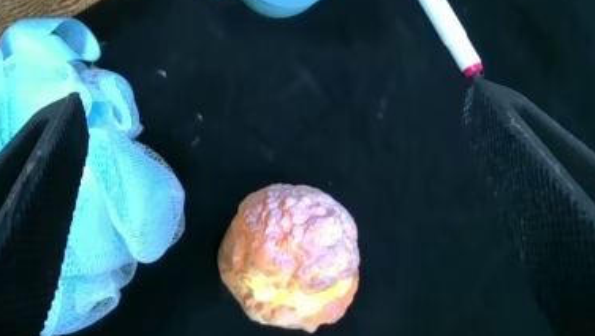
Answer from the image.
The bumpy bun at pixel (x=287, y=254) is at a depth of 25.4 cm.
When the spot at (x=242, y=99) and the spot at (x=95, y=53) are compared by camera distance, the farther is the spot at (x=242, y=99).
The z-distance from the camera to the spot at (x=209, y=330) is 28.0 cm.
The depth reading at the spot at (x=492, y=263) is 34.9 cm.
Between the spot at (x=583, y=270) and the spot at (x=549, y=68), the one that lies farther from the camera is the spot at (x=549, y=68).
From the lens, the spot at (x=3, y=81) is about 18.8 cm away.
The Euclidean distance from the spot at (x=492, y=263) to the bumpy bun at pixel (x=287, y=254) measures 16.0 cm.
